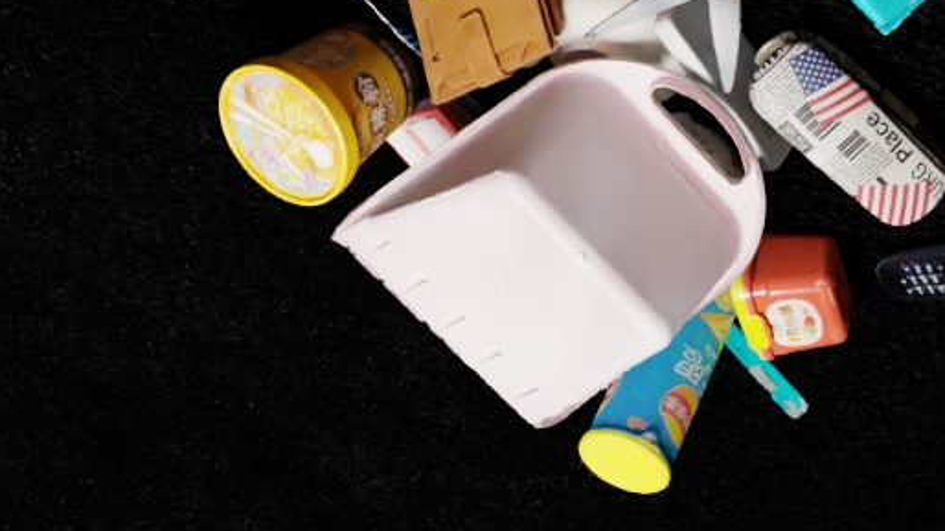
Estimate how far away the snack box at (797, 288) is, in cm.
131.0
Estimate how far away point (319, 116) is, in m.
1.236
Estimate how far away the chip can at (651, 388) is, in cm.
130.7
